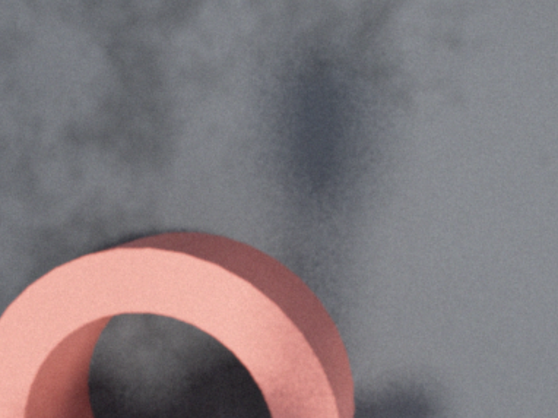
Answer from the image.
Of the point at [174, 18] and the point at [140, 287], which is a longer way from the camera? the point at [174, 18]
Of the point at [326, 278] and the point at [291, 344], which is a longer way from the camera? the point at [326, 278]
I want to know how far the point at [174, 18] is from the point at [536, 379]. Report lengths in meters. around 0.162 meters
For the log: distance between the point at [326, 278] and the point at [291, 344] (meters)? around 0.049 meters
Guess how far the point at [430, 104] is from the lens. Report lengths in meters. around 0.242 meters
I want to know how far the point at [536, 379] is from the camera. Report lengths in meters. around 0.242 meters
